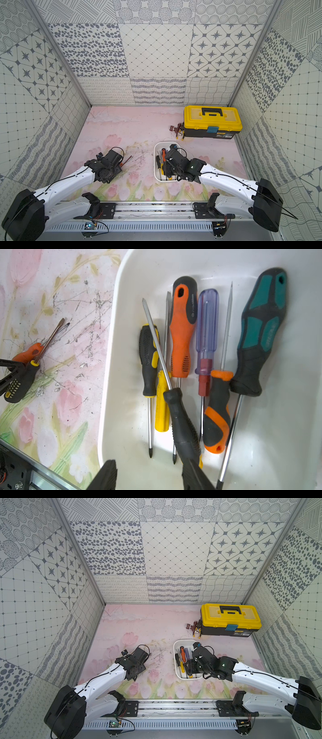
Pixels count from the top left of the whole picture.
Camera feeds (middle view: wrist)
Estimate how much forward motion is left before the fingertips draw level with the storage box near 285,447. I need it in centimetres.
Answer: Looks like 2.3 centimetres.
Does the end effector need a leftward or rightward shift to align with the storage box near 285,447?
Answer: Right, I think.
